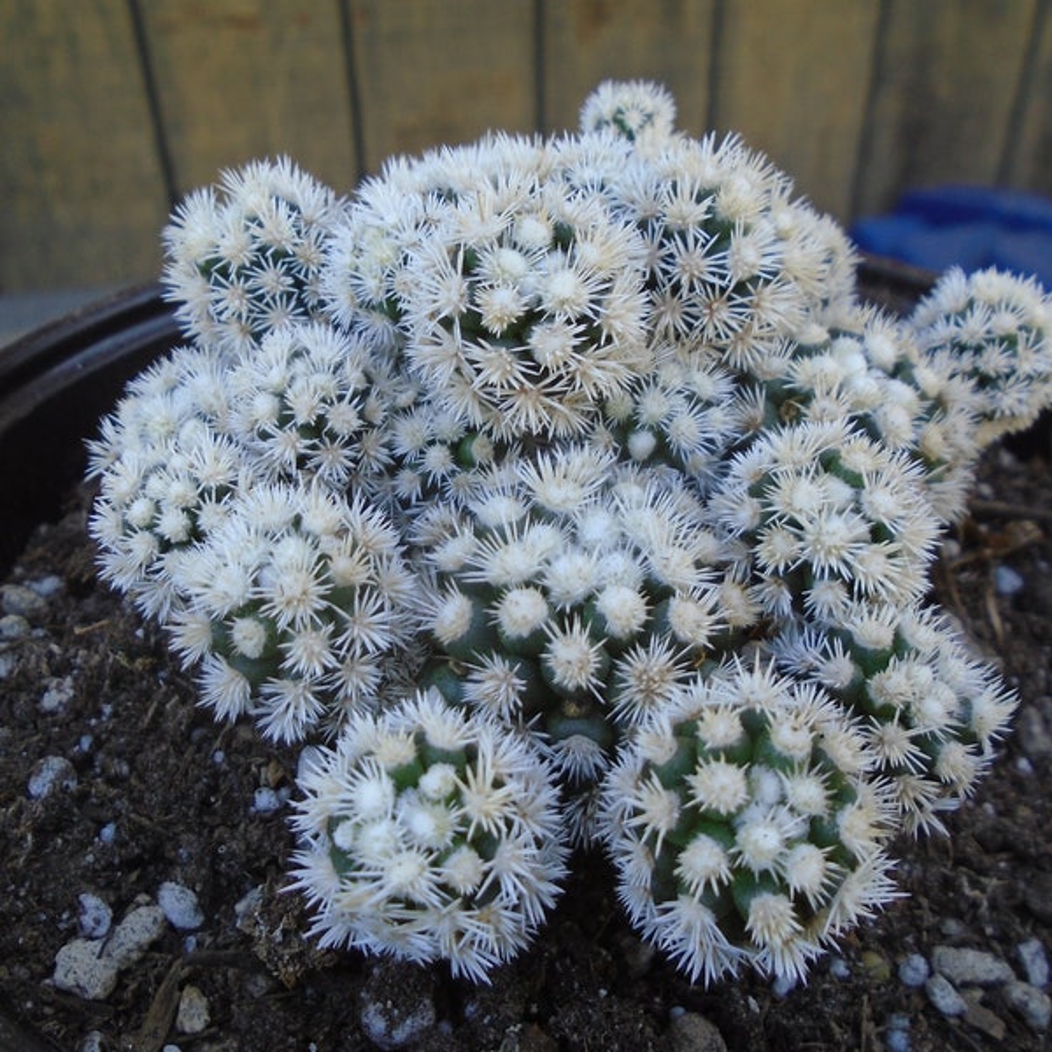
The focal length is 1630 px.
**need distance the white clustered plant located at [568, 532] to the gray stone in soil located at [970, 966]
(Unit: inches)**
Roughly 2.4 inches.

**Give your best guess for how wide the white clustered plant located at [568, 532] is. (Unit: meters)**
Roughly 0.092 meters.

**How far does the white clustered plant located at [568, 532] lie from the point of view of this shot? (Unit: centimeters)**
Roughly 15.8 centimeters.

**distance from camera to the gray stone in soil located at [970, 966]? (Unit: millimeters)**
Roughly 167 millimeters.

